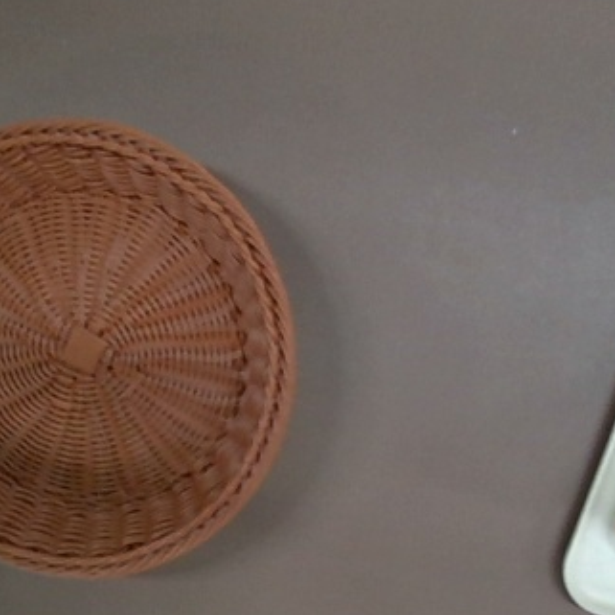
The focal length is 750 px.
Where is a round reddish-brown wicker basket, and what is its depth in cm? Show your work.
Pixel: (73, 330)
Endpoints: (73, 121), (73, 573)
Size in the image = 573 - 121 = 452 px
Actual size ≈ 28.7 cm
Distance from the camera = focal length × actual size / size in the image = 750 × 28.7 / 452 = 47.6 cm
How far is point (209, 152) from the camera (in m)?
0.499
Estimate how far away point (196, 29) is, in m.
0.488
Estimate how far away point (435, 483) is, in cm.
52.0
